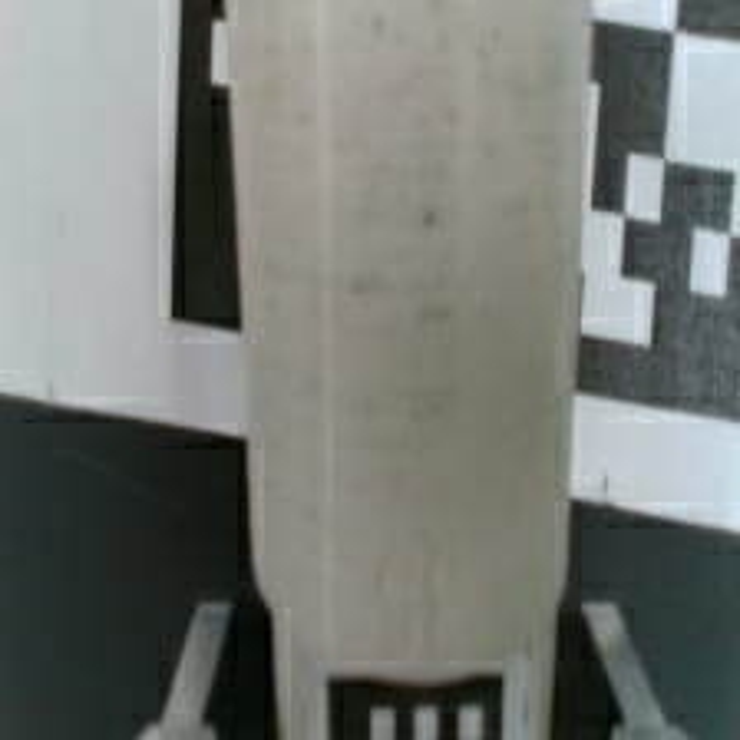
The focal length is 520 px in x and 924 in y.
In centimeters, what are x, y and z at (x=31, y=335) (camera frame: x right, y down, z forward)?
(-6.3, -0.3, 9.6)

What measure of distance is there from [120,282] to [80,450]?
0.064 feet

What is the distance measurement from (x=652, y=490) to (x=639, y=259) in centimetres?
2.3

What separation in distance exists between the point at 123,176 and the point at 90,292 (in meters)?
0.013

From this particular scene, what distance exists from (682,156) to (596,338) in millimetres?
22

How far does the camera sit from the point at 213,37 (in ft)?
0.300

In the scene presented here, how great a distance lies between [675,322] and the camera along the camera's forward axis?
0.091 meters

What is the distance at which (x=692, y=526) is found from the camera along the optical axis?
0.307 ft

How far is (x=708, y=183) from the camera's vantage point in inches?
3.52

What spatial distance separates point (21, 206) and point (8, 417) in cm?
2.2

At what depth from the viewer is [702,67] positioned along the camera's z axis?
0.088 m

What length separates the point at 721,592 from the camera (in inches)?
3.70

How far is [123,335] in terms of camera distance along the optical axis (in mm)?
95

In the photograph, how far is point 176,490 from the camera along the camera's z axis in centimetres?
9.7

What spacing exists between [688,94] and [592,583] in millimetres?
50

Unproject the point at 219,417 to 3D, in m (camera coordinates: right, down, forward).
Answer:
(-0.028, 0.005, 0.096)

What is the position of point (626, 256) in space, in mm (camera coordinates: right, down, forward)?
(43, -11, 91)

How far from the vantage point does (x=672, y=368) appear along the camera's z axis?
9.2 cm
